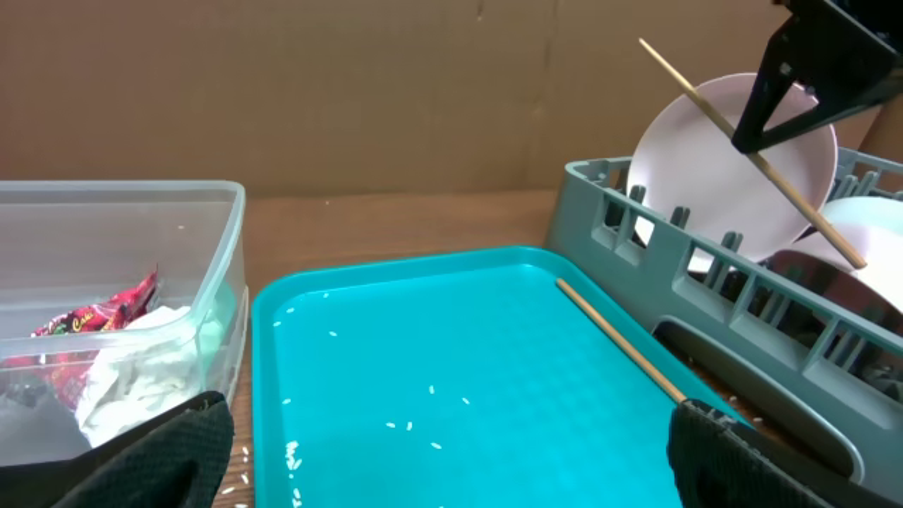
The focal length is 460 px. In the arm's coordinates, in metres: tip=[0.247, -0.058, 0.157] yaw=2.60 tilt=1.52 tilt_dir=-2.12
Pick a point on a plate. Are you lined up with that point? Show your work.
Plate: pixel (713, 175)
Spot straight below the gripper: below the picture
Error right in the picture ≈ 0.259 m
Error up in the picture ≈ 0.358 m
Picture right, in the arm's axes = (cos(yaw), sin(yaw)) = (cos(2.60), sin(2.60)) = (-0.857, 0.516)
Picture up, in the arm's axes = (-sin(yaw), cos(yaw)) = (-0.516, -0.857)
Move = error right · picture right + error up · picture up = 0.259 · (-0.857, 0.516) + 0.358 · (-0.516, -0.857) = (-0.407, -0.173) m
Goal = tip + move = (0.247, -0.058) + (-0.407, -0.173) = (-0.160, -0.231) m
Length of the move = √((-0.407)² + (-0.173)²) = 0.442 m
Lined up (within 0.02 m)? 0.442 ≥ 0.02, so no
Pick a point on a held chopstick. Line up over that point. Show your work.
Held chopstick: pixel (772, 175)
Spot straight below the gripper: below the picture
Error right in the picture ≈ 0.237 m
Error up in the picture ≈ 0.252 m
Picture right, in the arm's axes = (cos(yaw), sin(yaw)) = (cos(2.60), sin(2.60)) = (-0.857, 0.516)
Picture up, in the arm's axes = (-sin(yaw), cos(yaw)) = (-0.516, -0.857)
Move = error right · picture right + error up · picture up = 0.237 · (-0.857, 0.516) + 0.252 · (-0.516, -0.857) = (-0.333, -0.094) m
Goal = tip + move = (0.247, -0.058) + (-0.333, -0.094) = (-0.086, -0.152) m
Length of the move = √((-0.333)² + (-0.094)²) = 0.346 m
Lined up already (within 0.02 m)? 0.346 ≥ 0.02, so no
